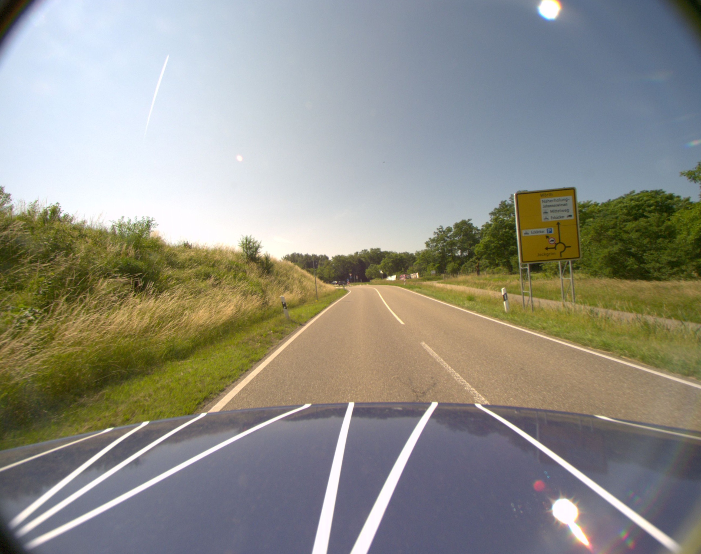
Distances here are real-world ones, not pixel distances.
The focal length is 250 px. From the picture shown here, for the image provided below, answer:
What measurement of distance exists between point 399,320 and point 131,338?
24.7 feet

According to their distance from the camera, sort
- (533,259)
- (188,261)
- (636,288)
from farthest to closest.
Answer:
(636,288) → (188,261) → (533,259)

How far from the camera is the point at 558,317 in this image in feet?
27.9

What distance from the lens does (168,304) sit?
6952 mm

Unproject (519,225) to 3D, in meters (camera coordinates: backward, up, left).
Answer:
(-11.58, 2.57, -7.88)

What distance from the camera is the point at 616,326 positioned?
751 centimetres

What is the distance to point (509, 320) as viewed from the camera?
812 centimetres

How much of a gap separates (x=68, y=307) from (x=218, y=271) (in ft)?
25.0

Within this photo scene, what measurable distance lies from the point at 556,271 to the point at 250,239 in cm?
2954

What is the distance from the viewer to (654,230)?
20.0 meters

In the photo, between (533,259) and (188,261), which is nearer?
(533,259)

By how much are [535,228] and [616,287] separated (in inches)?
521

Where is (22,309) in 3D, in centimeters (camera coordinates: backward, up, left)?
(-477, -57, 639)

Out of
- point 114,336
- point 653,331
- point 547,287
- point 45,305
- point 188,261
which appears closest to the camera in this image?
point 114,336

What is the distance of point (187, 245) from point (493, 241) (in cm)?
5151

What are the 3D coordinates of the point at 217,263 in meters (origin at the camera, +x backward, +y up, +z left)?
(-15.00, 0.97, 8.18)

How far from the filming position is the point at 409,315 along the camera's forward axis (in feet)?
34.1

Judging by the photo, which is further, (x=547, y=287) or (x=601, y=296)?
(x=547, y=287)

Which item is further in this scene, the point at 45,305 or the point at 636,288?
the point at 636,288

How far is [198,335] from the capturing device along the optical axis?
666 centimetres

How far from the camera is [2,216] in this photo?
7.34 m

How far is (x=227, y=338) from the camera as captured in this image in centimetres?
728

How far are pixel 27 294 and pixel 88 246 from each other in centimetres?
374
